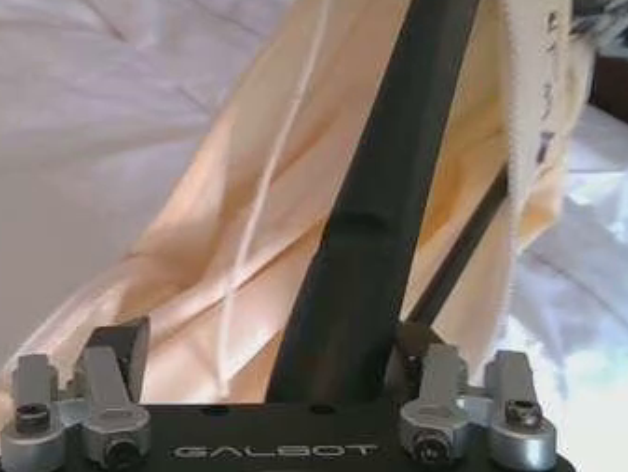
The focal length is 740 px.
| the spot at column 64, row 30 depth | 100.1 cm |
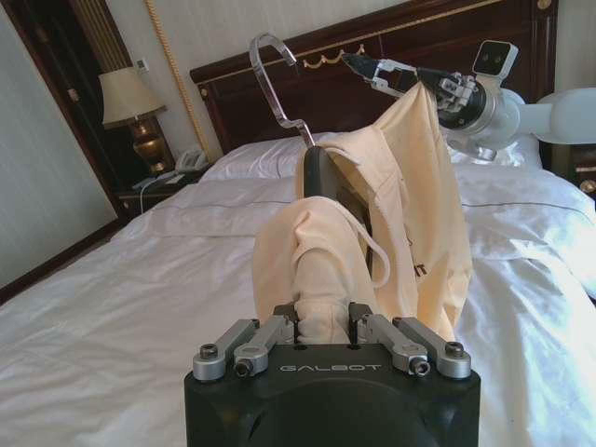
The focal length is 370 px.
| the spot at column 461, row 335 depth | 68.4 cm |
